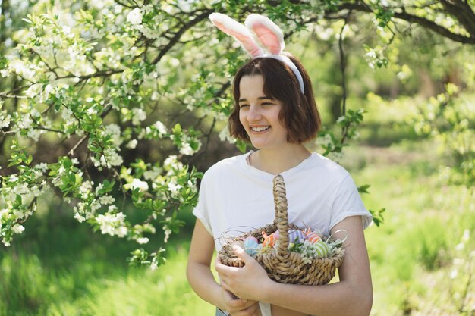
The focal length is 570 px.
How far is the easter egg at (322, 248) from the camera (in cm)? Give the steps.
Endpoints: (320, 239), (320, 257)
Physical size: about 5.2 cm
Size in pixels = 257 - 239 = 18 px
Distance = focal length * physical size / size in pixels = 570 * 5.2 / 18 = 164.7 cm
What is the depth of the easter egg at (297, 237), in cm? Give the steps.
Endpoints: (288, 236), (305, 236)
Physical size: about 5.0 cm
Size in pixels = 305 - 288 = 17 px
Distance = focal length * physical size / size in pixels = 570 * 5.0 / 17 = 167.6 cm
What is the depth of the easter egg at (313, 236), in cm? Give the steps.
Endpoints: (304, 232), (321, 239)
Physical size: about 5.5 cm
Size in pixels = sqrt((321 - 304)^2 + (239 - 232)^2) = 18 px
Distance = focal length * physical size / size in pixels = 570 * 5.5 / 18 = 174.2 cm
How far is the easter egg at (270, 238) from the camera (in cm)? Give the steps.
Endpoints: (277, 230), (263, 246)
Physical size: about 6.2 cm
Size in pixels = sqrt((277 - 263)^2 + (246 - 230)^2) = 21 px
Distance = focal length * physical size / size in pixels = 570 * 6.2 / 21 = 168.3 cm
